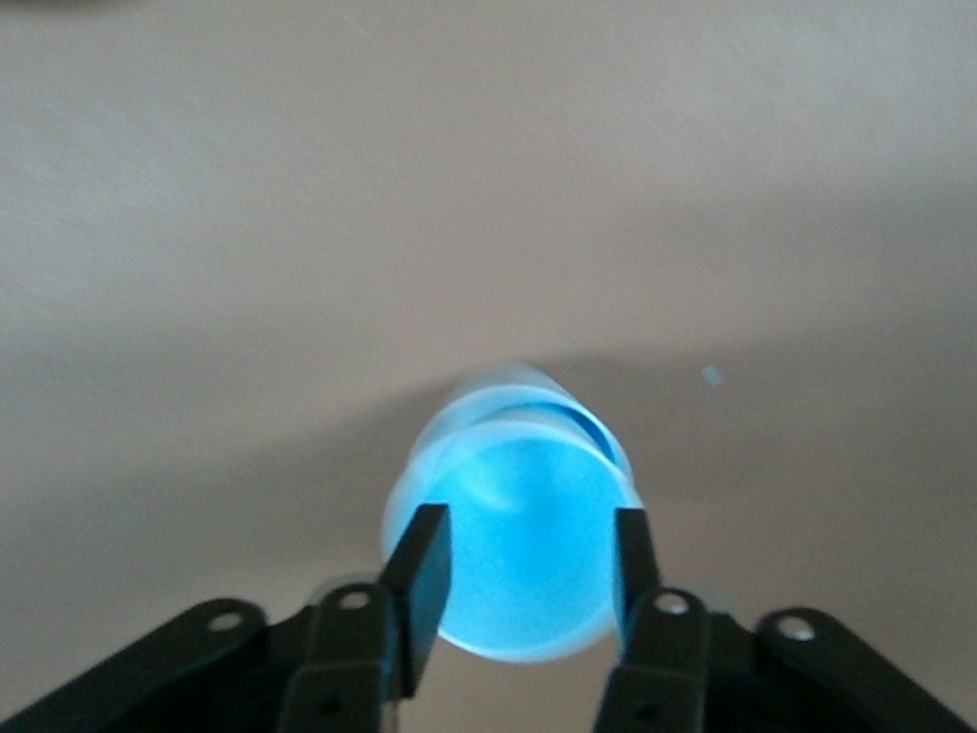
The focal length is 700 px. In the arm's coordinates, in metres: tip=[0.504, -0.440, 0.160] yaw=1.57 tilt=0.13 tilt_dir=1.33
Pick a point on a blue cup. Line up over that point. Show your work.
Blue cup: at (512, 516)
Where the gripper would land: (512, 444)
Offset right in the picture ≈ -0.001 m
Offset up in the picture ≈ -0.024 m
Picture right, in the arm's axes = (cos(yaw), sin(yaw)) = (cos(1.57), sin(1.57)) = (0.001, 1.000)
Picture up, in the arm's axes = (-sin(yaw), cos(yaw)) = (-1.000, 0.001)
Move = offset right × picture right + offset up × picture up = -0.001 × (0.001, 1.000) + (-0.024) × (-1.000, 0.001) = (0.024, -0.001) m
New position = tip + move = (0.504, -0.440) + (0.024, -0.001) = (0.528, -0.441) m
Distance to move = √(0.024² + (-0.001)²) = 0.024 m
Lined up before the move (within 0.02 m)? 0.024 ≥ 0.02, so no
